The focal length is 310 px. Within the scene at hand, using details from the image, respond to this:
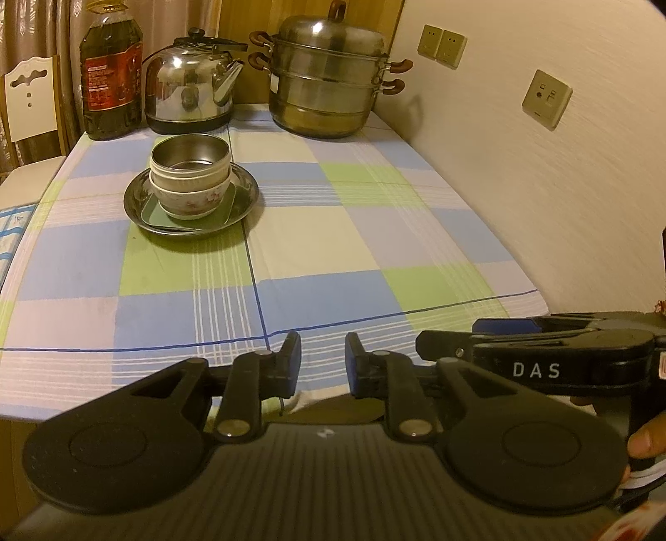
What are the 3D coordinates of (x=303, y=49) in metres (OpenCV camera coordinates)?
(-0.049, -0.452, 0.545)

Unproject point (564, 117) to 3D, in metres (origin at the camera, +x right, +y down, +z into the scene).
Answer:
(0.407, -0.251, 0.372)

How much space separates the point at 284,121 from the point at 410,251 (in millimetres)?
442

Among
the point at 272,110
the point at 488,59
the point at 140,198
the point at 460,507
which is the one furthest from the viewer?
the point at 272,110

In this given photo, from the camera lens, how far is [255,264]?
15.95 inches

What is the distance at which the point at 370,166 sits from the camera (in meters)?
0.65

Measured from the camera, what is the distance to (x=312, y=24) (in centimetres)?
52.0

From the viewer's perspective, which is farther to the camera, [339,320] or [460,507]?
[339,320]

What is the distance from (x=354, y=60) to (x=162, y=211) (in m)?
0.48

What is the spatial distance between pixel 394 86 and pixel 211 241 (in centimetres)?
61.1

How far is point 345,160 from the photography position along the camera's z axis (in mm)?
643

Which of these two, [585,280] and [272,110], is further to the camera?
[272,110]

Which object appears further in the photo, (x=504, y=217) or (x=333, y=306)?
(x=504, y=217)

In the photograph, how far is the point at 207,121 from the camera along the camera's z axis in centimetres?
62.4

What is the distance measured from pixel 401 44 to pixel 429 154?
1.221 feet

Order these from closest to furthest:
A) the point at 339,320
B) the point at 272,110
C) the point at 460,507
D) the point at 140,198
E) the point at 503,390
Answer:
1. the point at 460,507
2. the point at 503,390
3. the point at 339,320
4. the point at 140,198
5. the point at 272,110

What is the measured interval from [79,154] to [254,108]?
481mm

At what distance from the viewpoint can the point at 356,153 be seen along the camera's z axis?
0.68 m

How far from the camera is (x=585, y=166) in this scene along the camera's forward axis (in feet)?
1.17

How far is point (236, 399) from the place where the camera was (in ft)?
0.23

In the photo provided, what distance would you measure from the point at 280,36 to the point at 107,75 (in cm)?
39.5

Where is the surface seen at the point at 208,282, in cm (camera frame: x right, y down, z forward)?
(-14.8, 2.3, 37.2)

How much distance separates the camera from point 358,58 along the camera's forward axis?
1.818ft
